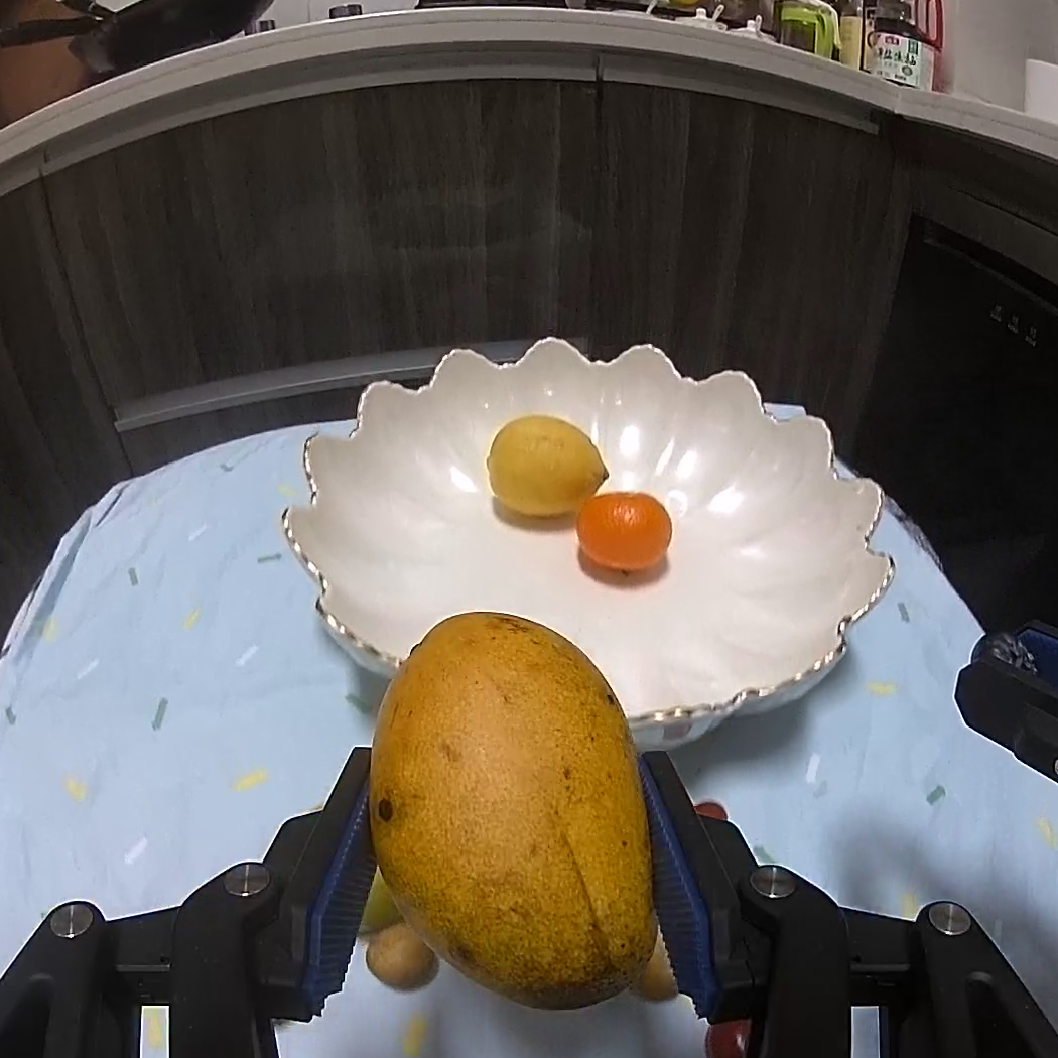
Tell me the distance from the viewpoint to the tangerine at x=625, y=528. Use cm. 28.9
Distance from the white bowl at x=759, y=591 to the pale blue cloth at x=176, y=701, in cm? 29.5
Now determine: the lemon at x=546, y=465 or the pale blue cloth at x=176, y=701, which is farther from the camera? lemon
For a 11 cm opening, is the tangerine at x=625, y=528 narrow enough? Yep.
